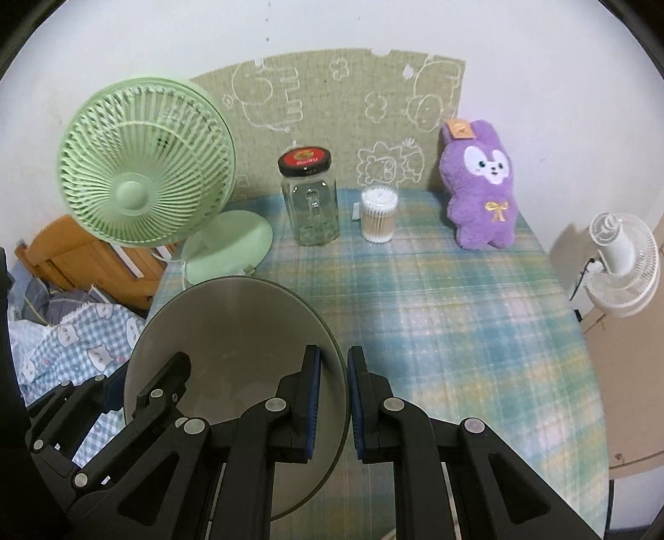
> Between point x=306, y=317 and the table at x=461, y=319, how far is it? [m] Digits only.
0.269
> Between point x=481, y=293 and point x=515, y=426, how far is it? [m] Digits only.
0.194
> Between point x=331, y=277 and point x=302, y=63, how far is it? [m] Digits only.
0.333
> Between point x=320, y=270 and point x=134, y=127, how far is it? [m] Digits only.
0.304
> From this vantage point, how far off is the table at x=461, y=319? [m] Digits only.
0.311
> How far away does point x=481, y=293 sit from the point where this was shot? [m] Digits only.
0.334
